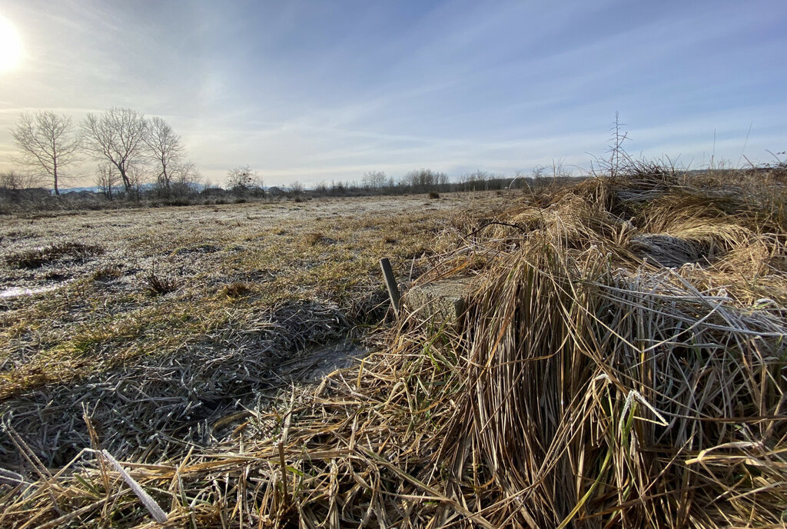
In this picture, how far from the camera is the weathered wood post in centimeters?
=> About 215 centimeters.
In this picture, how far from the camera is pixel (705, 383) in centimeters?
=> About 113 centimeters.
In this picture, how far from the camera is pixel (603, 304) in centimeters?
=> About 127 centimeters.
In this picture, how far from the camera is pixel (572, 349) in centimeters?
=> About 123 centimeters.
In this picture, how far from the camera is pixel (94, 397) in centimeters?
=> About 176 centimeters.
Give an estimate of the distance between pixel (603, 304) and the weathered wood post at pixel (390, 284). Use centimeters.
=> Looks like 112 centimeters.
